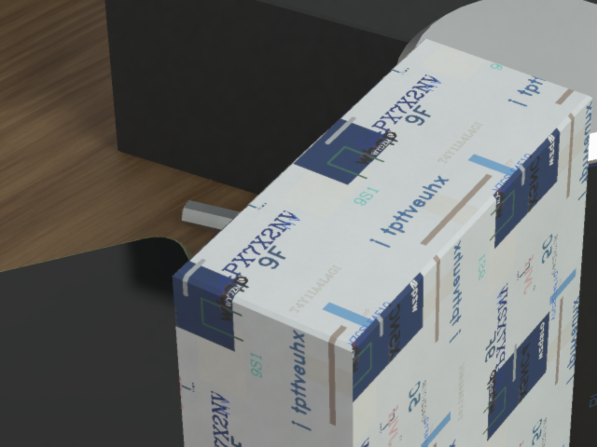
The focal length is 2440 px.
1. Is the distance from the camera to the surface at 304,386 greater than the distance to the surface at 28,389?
No
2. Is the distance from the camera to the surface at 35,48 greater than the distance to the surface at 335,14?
Yes
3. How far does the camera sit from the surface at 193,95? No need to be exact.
Around 71 centimetres
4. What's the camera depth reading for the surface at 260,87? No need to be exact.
Around 70 centimetres
